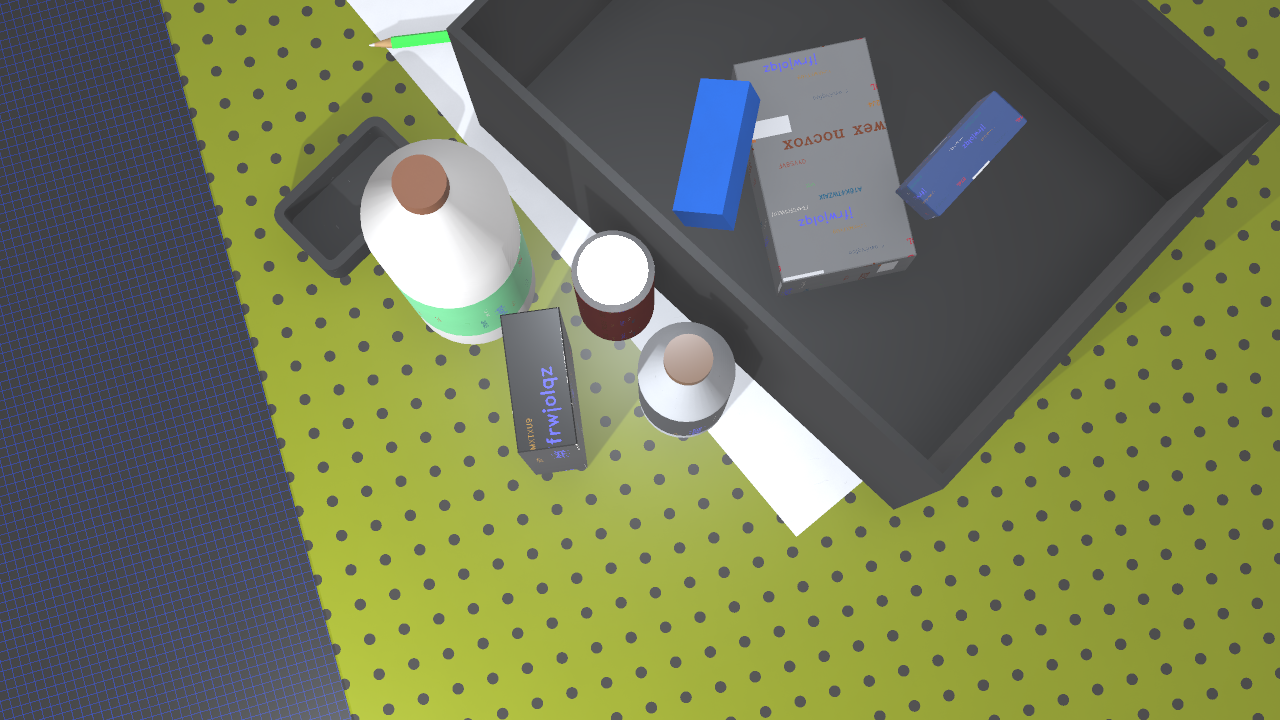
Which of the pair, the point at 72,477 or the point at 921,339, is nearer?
the point at 921,339

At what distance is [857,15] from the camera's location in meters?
1.330

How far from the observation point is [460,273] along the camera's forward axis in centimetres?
106.6

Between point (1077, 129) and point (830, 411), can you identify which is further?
point (1077, 129)

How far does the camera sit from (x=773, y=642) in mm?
1274

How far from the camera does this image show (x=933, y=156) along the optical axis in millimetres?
1184

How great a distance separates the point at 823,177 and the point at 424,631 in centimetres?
41.4

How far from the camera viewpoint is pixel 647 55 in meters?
1.327

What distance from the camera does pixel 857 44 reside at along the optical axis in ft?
4.160

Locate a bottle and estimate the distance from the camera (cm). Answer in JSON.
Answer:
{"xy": [685, 378], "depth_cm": 111.5}

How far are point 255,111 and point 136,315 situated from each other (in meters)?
0.740

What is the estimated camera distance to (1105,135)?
130.1 centimetres

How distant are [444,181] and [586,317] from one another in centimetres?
26.4

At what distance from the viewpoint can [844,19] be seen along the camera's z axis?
1.330 metres

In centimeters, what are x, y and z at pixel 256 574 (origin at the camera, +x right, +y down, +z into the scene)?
(-40.7, 22.8, 196.5)

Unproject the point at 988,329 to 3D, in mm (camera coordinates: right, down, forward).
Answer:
(244, -21, 1299)

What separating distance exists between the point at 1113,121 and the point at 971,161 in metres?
0.147

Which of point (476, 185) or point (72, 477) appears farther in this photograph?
point (72, 477)
